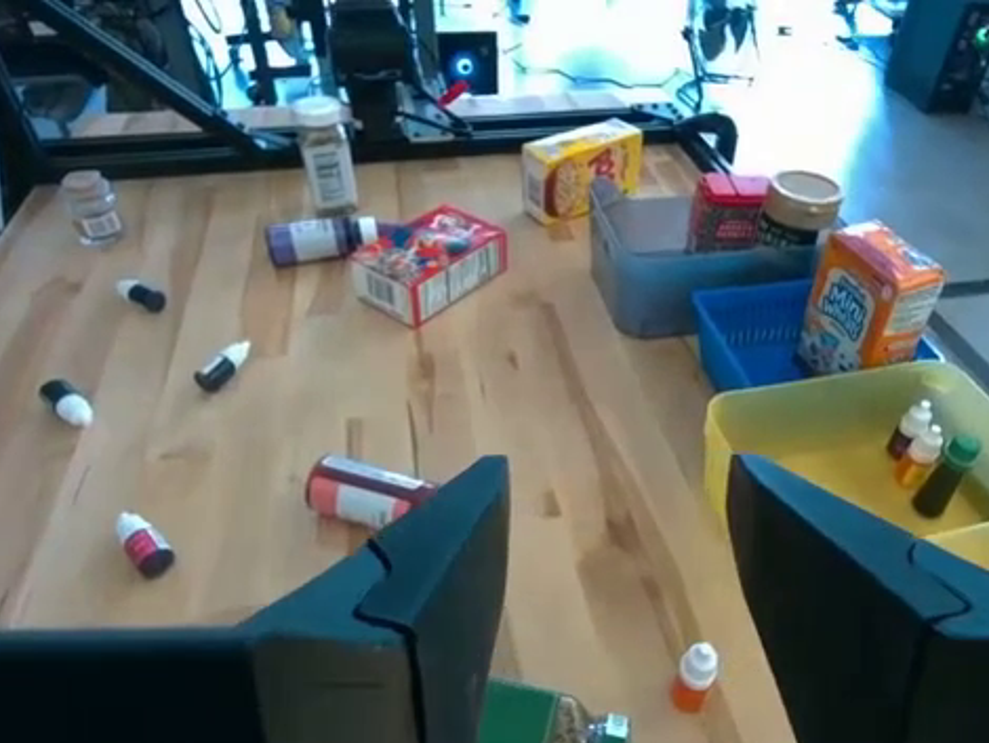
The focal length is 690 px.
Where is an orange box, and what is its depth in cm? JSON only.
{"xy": [878, 280], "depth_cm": 43.8}
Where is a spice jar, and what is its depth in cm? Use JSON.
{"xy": [93, 203], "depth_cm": 61.0}
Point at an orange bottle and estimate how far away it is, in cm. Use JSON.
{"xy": [695, 674], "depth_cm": 32.6}
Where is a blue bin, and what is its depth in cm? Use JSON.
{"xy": [748, 316], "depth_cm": 53.9}
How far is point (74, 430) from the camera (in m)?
0.46
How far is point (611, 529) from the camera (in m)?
0.42
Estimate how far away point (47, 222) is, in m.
0.66
